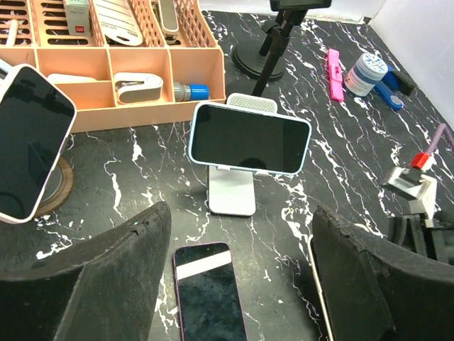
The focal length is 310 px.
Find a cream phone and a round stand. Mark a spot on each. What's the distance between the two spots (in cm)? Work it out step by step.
Cream phone: at (3, 163), depth ≈ 27.1 cm
Round stand: at (59, 184), depth ≈ 36.5 cm
Gap across the image ≈ 2.3 cm
Depth gap = 36.5 - 27.1 = 9.4 cm
Distance = √(gap across the image² + depth gap²) = √(2.3² + 9.4²) = 9.7 cm
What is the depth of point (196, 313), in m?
0.34
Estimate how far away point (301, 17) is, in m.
0.40
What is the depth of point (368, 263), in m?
0.08
